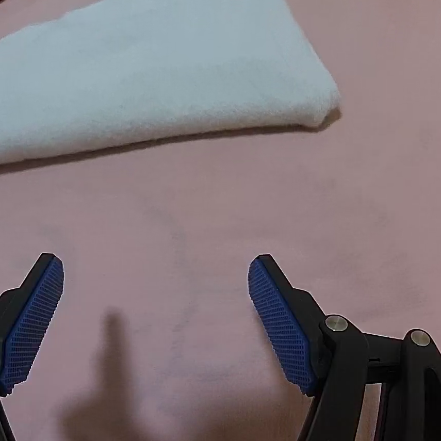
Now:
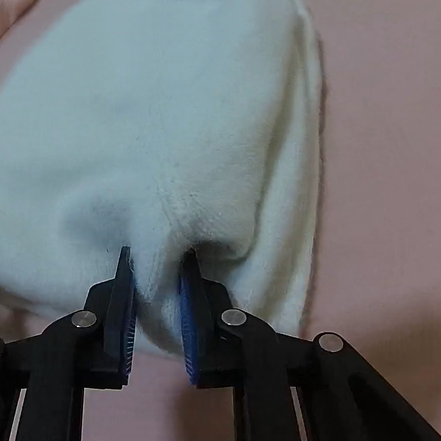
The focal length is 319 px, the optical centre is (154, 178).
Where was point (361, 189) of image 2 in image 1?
[331, 59]
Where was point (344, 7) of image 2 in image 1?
out of view
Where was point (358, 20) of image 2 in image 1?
out of view
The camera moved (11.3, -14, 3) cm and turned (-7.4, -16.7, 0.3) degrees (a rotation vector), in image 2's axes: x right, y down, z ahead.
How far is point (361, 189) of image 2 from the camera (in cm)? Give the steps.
Match in image 1: (331, 59)
Lens distortion: too large to triangulate
Depth ≈ 13.8 cm
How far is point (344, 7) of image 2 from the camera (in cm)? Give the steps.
Match in image 1: out of view, so can't triangulate
Depth ≈ 20.3 cm
